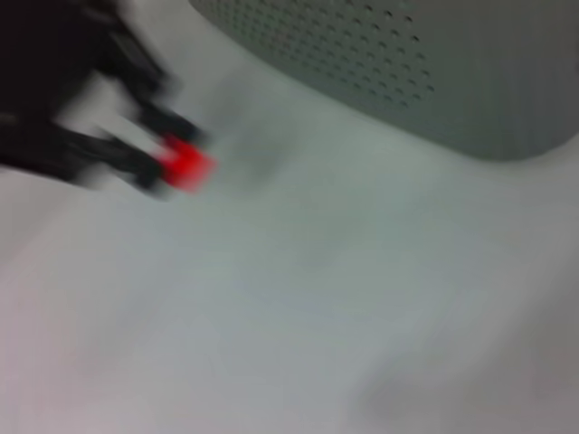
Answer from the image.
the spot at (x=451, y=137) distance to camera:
27.1 centimeters.
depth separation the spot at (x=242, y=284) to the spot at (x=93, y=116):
13.3 centimeters.
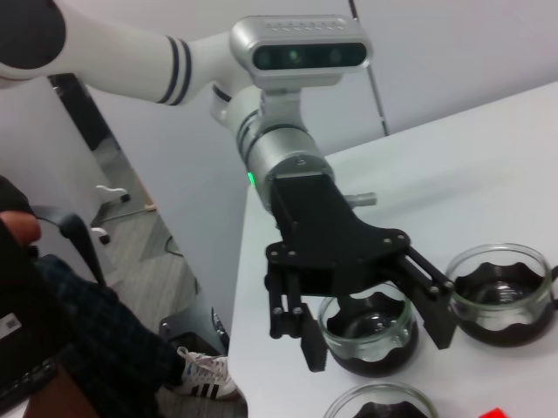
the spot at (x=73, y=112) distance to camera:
286.4 centimeters.
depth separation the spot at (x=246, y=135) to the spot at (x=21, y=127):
176.5 centimeters.
